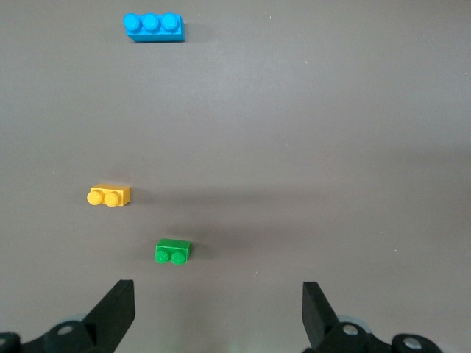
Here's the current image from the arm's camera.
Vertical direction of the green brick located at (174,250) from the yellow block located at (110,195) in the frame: down
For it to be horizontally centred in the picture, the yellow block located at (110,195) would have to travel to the right.
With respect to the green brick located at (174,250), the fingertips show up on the right side of the frame.
